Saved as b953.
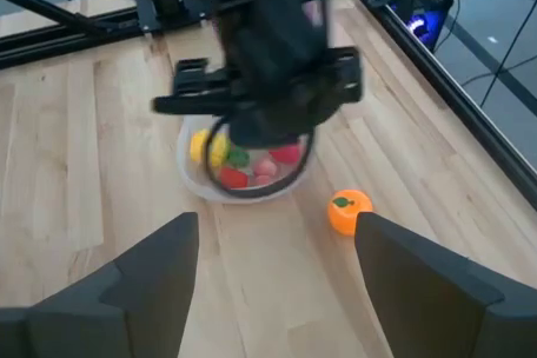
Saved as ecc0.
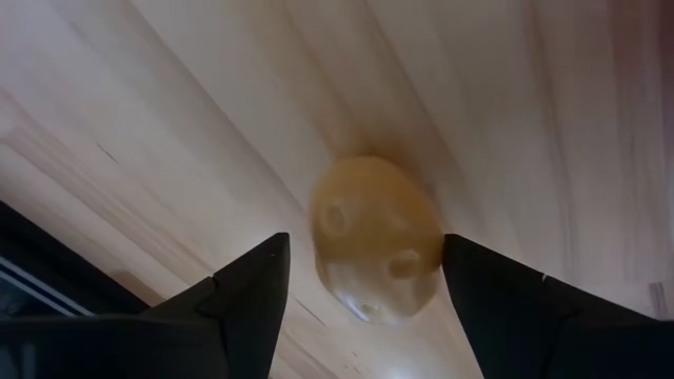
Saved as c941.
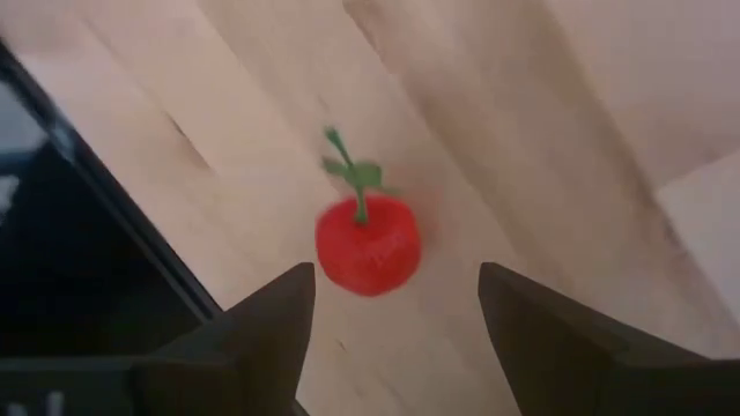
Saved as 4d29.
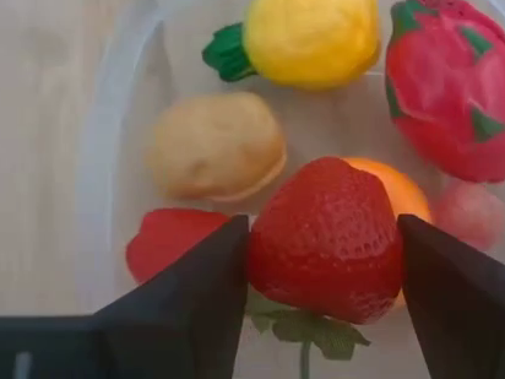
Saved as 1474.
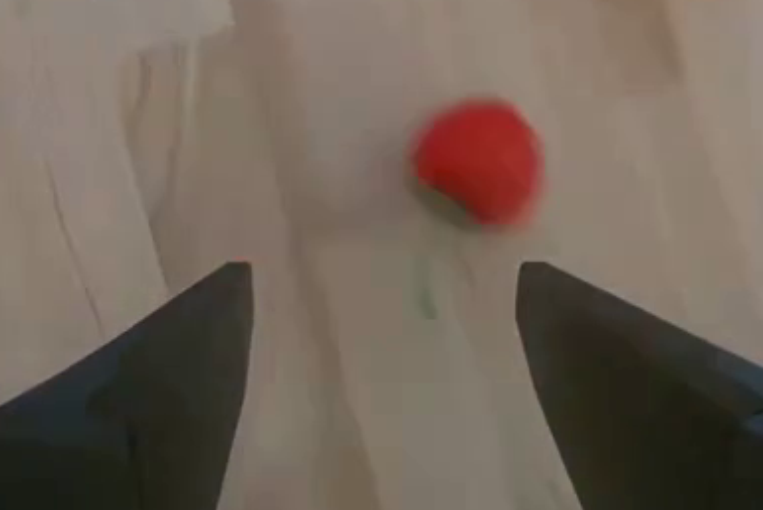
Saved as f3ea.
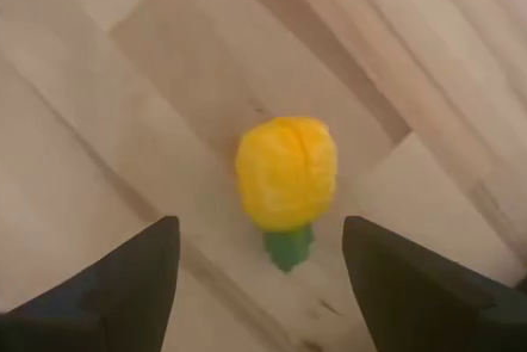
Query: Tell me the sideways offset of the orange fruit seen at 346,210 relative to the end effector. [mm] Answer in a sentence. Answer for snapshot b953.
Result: It's 104 mm to the right.
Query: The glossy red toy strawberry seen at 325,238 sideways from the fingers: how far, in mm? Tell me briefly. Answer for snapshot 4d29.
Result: Approximately 2 mm to the left.
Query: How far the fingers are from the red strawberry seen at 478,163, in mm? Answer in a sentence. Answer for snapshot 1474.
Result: It measures 84 mm.
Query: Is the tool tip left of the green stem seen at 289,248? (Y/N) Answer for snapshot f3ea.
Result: Y
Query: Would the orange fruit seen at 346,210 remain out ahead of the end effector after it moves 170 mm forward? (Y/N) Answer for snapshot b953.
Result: Y
